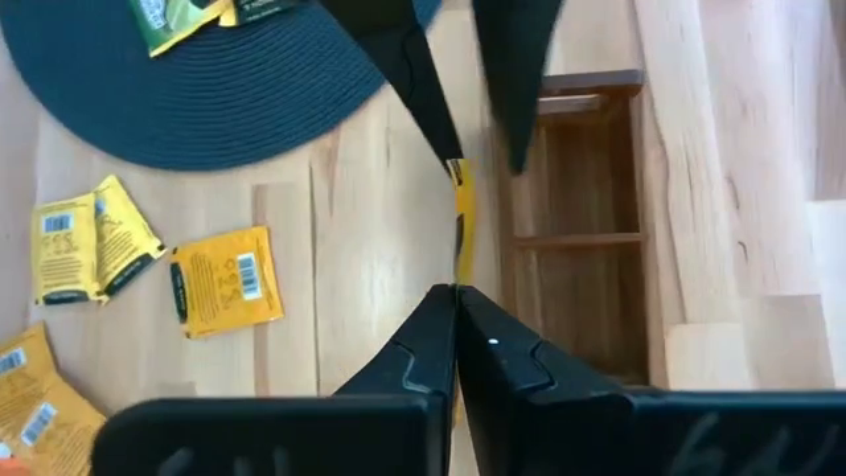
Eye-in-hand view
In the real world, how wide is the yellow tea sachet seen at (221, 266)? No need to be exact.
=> Roughly 0.07 metres
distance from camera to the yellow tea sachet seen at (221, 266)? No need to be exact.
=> Roughly 0.30 metres
